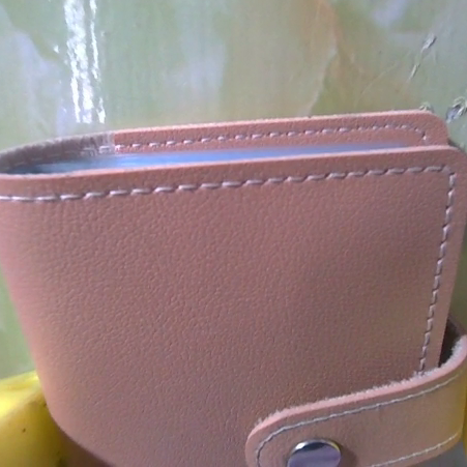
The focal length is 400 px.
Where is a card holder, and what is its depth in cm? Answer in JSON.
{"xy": [212, 303], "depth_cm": 6.0}
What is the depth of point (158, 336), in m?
0.061
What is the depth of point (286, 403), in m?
0.068
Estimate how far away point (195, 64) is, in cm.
6.9
